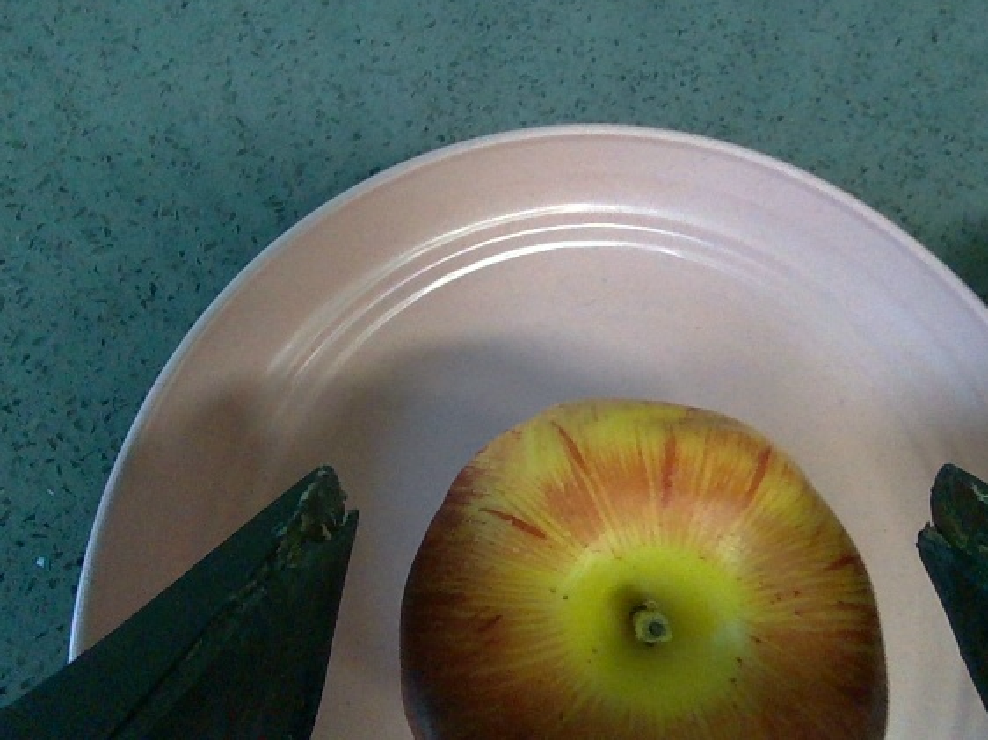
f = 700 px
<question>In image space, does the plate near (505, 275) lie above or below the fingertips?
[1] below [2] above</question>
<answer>[2]</answer>
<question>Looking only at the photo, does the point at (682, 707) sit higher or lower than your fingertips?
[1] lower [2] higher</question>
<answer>[1]</answer>
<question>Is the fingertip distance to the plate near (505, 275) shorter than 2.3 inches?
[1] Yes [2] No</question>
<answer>[2]</answer>
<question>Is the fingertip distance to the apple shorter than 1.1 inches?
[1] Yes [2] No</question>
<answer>[1]</answer>
